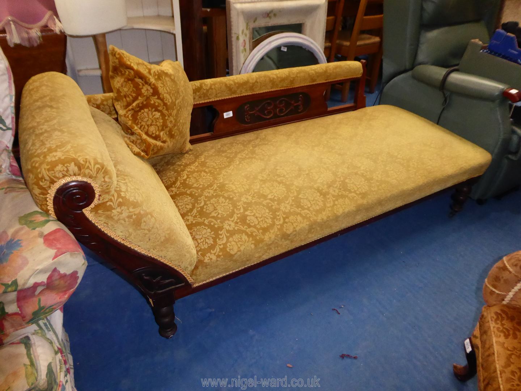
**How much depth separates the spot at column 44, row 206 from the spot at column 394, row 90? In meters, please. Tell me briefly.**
By about 1.27 metres.

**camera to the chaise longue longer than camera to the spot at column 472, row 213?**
No

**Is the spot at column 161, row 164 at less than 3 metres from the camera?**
Yes

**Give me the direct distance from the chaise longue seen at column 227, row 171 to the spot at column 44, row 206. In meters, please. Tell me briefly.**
About 0.68 metres apart.

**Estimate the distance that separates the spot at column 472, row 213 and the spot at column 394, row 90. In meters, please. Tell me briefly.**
0.76 metres or so.

